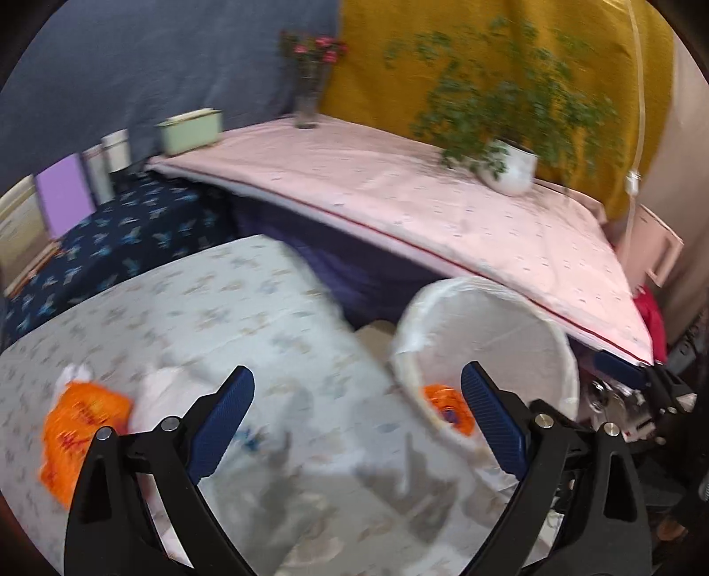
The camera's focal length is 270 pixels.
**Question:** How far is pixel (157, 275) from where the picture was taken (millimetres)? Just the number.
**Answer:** 323

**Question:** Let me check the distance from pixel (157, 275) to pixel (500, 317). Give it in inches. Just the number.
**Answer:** 20.5

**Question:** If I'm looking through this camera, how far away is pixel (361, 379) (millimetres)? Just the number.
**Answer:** 254

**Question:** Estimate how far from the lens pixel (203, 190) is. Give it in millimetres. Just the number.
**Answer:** 604

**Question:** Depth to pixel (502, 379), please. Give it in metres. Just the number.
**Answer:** 0.406

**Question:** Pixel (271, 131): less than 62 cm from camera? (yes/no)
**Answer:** No.

